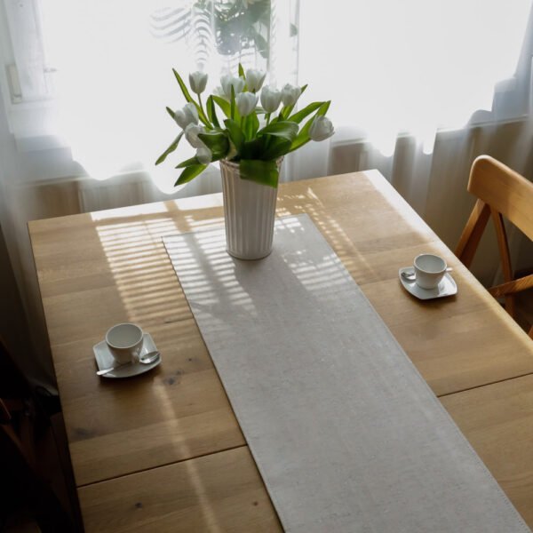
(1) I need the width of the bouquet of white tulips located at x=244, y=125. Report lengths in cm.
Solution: The physical width of the bouquet of white tulips located at x=244, y=125 comes out to 30.8 centimetres.
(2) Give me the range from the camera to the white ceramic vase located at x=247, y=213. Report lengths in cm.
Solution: The white ceramic vase located at x=247, y=213 is at a depth of 244.8 centimetres.
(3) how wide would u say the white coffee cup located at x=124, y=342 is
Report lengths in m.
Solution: Width-wise, the white coffee cup located at x=124, y=342 comes in at 0.078 metres.
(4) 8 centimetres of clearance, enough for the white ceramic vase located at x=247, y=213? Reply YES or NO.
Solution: NO
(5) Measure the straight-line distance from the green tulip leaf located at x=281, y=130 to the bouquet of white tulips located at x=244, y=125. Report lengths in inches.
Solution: The distance of the green tulip leaf located at x=281, y=130 from the bouquet of white tulips located at x=244, y=125 is about 3.7 inches.
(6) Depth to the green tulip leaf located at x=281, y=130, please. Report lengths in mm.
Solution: In this image, the depth of the green tulip leaf located at x=281, y=130 is roughly 2308 millimetres.
